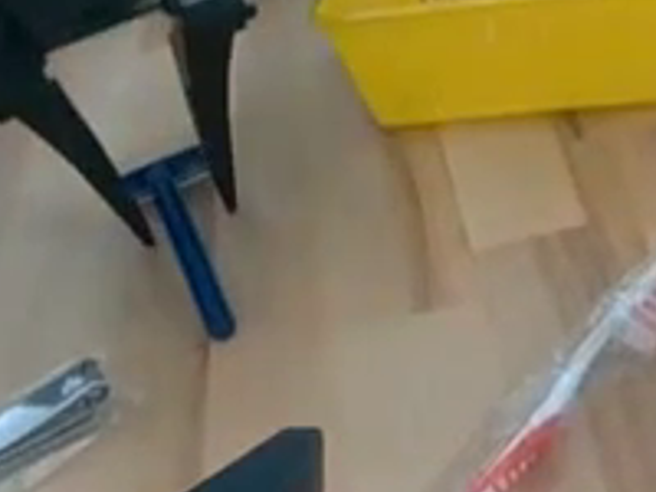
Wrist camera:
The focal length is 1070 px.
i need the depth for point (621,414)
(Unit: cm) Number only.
28.9

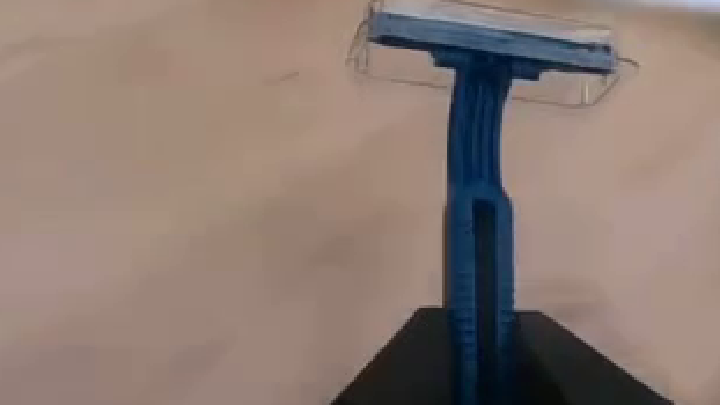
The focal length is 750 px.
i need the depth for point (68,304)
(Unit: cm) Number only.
13.5

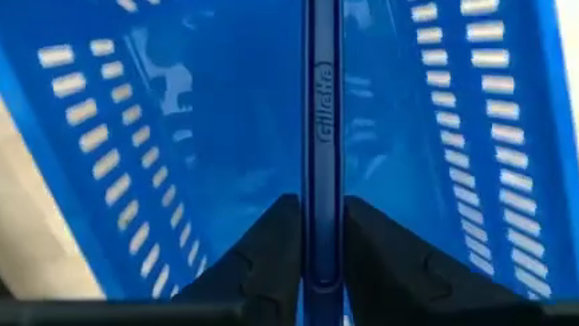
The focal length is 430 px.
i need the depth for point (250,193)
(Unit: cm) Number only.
16.2

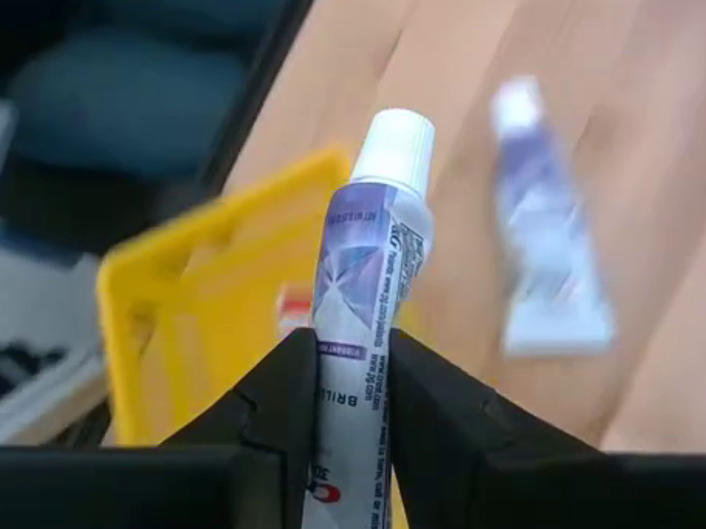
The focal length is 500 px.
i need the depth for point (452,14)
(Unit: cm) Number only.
23.8

